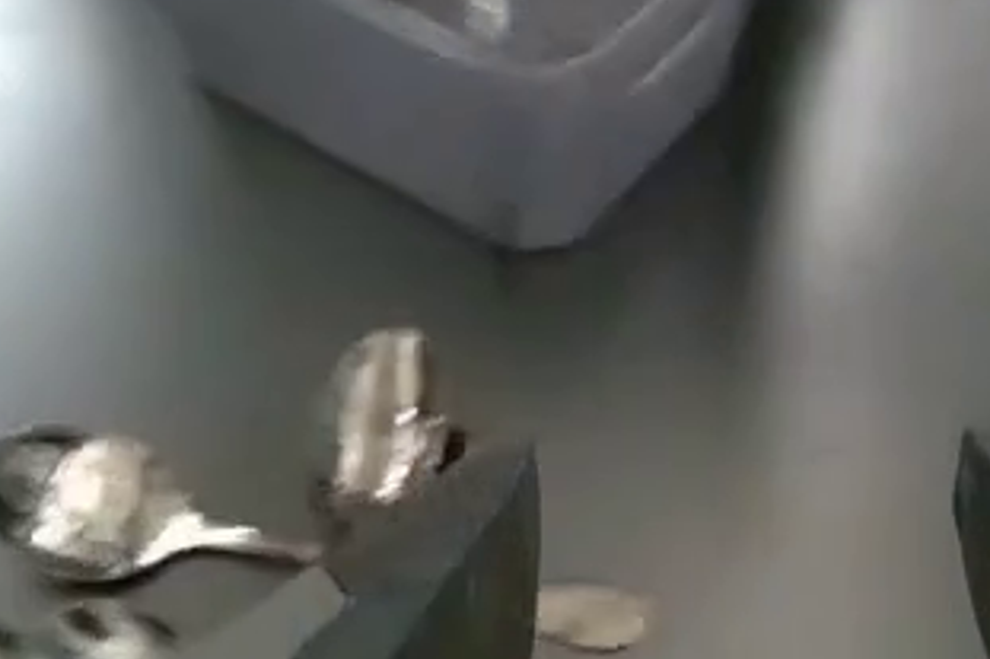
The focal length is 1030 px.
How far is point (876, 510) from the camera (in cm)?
29.8
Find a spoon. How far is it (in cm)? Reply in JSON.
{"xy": [87, 504], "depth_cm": 26.9}
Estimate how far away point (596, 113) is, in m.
0.314
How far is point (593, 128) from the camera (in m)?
0.318
